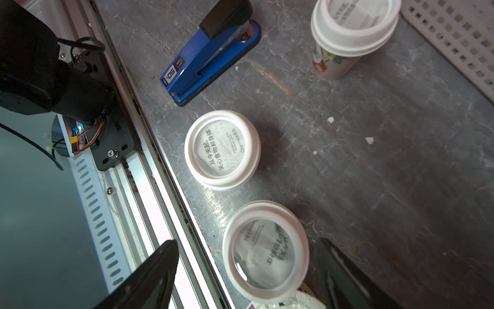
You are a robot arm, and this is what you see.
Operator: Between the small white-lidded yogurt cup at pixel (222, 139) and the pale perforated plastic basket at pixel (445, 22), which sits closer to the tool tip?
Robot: the small white-lidded yogurt cup
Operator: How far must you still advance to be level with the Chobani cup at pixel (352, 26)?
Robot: 126 millimeters
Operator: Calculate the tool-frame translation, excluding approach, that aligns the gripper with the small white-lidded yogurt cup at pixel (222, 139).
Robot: 22 millimeters to the left, 22 millimeters up
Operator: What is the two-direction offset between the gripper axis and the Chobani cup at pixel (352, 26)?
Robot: 97 millimeters to the right, 112 millimeters up
